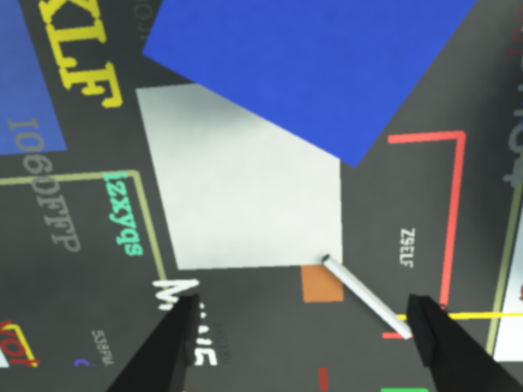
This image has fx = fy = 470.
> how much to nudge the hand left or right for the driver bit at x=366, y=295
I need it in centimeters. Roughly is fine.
Right by 3 cm
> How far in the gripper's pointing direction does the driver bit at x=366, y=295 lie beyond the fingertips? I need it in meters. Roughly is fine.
About 0.04 m
